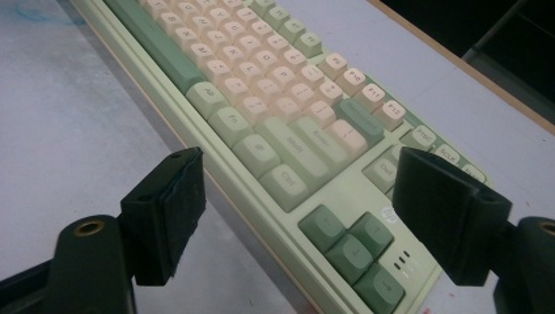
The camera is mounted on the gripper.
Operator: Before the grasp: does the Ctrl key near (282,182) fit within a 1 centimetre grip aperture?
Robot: no
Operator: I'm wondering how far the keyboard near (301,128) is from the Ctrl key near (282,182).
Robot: 4 centimetres
